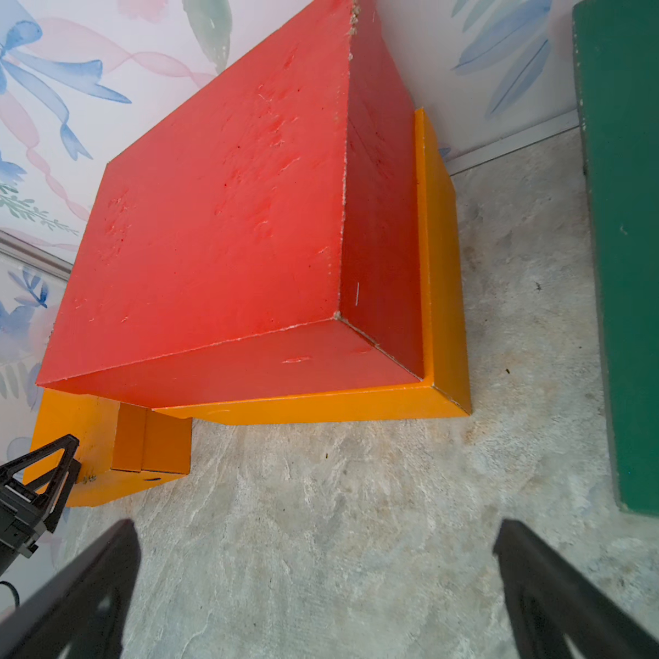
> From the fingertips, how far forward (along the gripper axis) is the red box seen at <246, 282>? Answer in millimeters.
Roughly 141 millimeters.
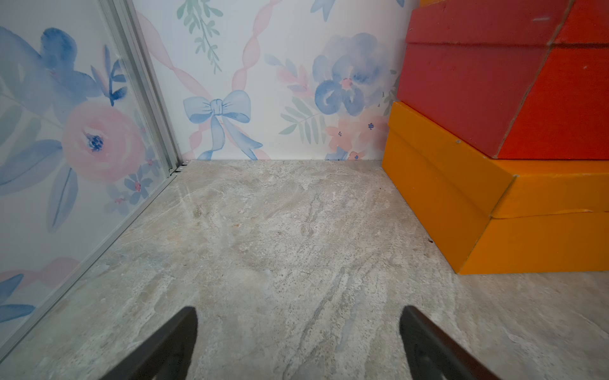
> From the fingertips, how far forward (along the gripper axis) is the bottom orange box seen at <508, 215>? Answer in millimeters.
Roughly 95 millimeters.
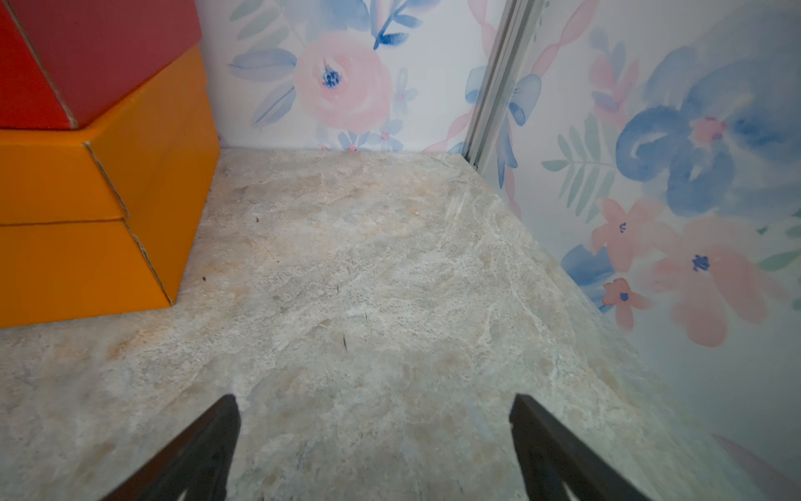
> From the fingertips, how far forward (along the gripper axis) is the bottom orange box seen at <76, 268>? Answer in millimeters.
Roughly 83 millimeters.
